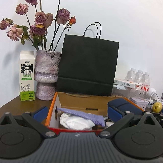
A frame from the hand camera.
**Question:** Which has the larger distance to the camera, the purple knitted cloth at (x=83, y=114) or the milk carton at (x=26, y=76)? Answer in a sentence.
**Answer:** Of the purple knitted cloth at (x=83, y=114) and the milk carton at (x=26, y=76), the one farther from the camera is the milk carton.

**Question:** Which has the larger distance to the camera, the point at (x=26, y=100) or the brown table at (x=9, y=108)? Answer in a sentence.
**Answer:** Of the point at (x=26, y=100) and the brown table at (x=9, y=108), the one farther from the camera is the point at (x=26, y=100).

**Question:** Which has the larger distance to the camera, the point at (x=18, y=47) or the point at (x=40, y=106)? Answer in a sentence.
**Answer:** Of the point at (x=18, y=47) and the point at (x=40, y=106), the one farther from the camera is the point at (x=18, y=47).

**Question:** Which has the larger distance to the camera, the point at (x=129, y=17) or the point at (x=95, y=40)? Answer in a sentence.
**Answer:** Of the point at (x=129, y=17) and the point at (x=95, y=40), the one farther from the camera is the point at (x=129, y=17).

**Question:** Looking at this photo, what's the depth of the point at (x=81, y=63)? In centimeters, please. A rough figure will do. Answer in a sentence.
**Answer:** Judging by eye, the point at (x=81, y=63) is 40 cm from the camera.

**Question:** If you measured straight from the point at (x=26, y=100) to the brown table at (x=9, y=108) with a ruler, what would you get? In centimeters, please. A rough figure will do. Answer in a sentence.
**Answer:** The estimated distance from the brown table at (x=9, y=108) to the point at (x=26, y=100) is 10 cm.

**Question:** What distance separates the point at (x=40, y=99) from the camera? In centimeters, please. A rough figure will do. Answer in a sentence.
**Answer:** The point at (x=40, y=99) lies at roughly 43 cm from the camera.

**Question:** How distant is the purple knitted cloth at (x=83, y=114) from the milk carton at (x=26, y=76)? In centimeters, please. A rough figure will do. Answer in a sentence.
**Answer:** A straight line from the milk carton at (x=26, y=76) to the purple knitted cloth at (x=83, y=114) would be 29 cm long.

